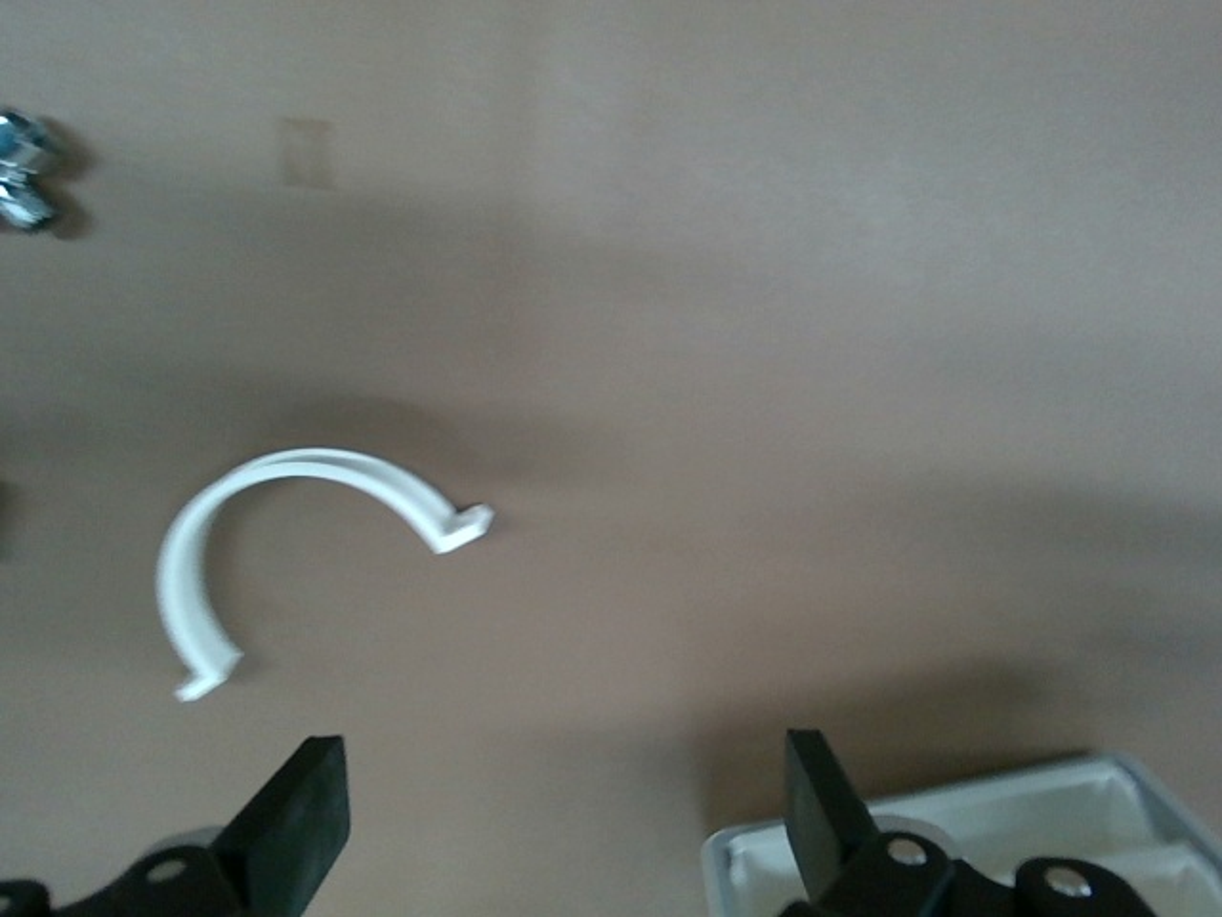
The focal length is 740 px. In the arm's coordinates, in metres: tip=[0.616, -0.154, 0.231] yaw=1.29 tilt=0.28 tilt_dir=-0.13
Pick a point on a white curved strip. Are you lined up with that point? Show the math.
White curved strip: pixel (205, 648)
Spot straight below the gripper: (575, 424)
Offset right in the picture ≈ -0.205 m
Offset up in the picture ≈ -0.114 m
Picture right, in the arm's axes = (cos(yaw), sin(yaw)) = (cos(1.29), sin(1.29)) = (0.277, 0.961)
Picture up, in the arm's axes = (-sin(yaw), cos(yaw)) = (-0.961, 0.277)
Move = offset right · picture right + offset up · picture up = -0.205 · (0.277, 0.961) + (-0.114) · (-0.961, 0.277) = (0.053, -0.229) m
Target = tip + move = (0.616, -0.154) + (0.053, -0.229) = (0.669, -0.383) m
Length of the move = √(0.053² + (-0.229)²) = 0.235 m
Lined up (within 0.02 m)? 0.235 ≥ 0.02, so no
